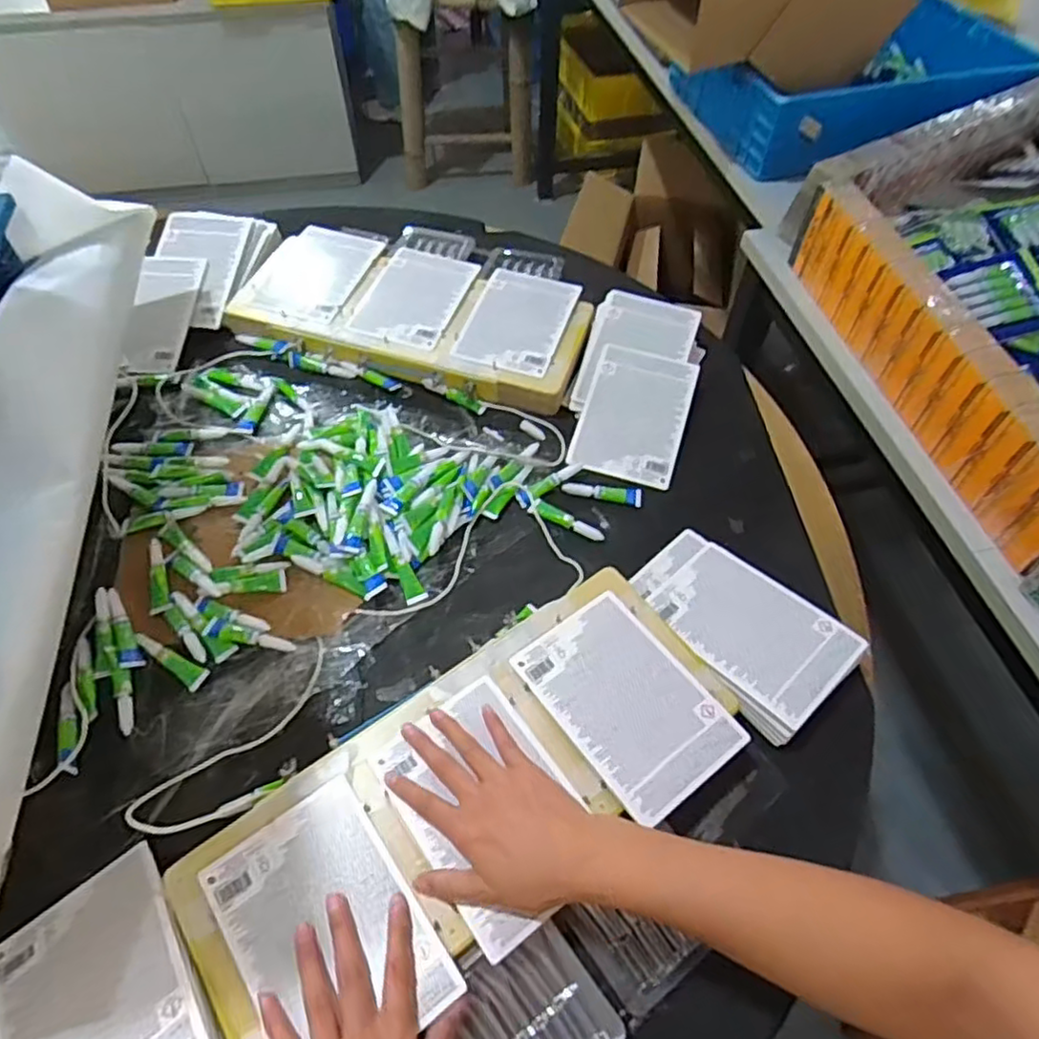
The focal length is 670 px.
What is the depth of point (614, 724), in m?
0.547
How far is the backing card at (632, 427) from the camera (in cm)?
76.8
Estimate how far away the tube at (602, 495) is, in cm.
71.6
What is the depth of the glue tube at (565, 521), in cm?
69.0
